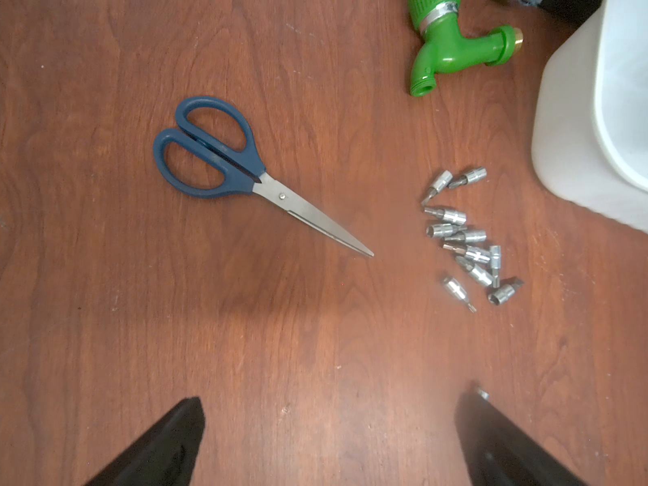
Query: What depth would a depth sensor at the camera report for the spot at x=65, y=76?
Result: 193 mm
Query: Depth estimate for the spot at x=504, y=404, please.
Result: 211 mm
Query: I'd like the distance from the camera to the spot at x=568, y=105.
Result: 203 mm
